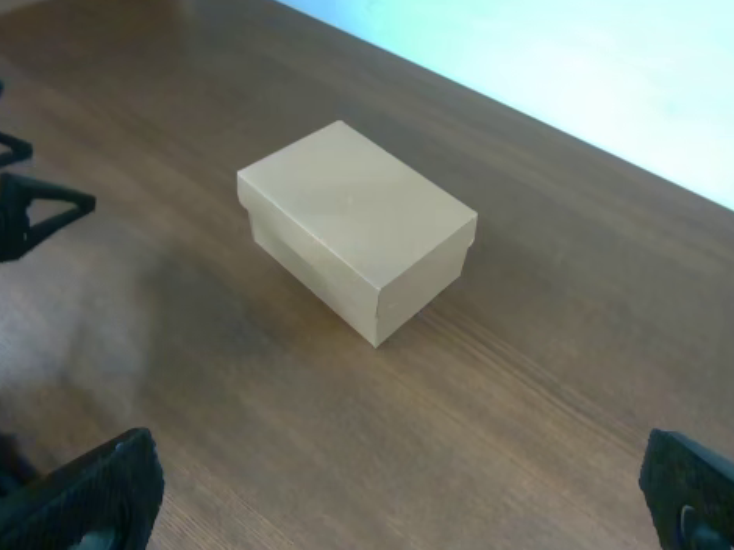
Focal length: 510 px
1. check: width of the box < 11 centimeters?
No
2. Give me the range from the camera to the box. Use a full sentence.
The depth of the box is 46.4 centimeters.
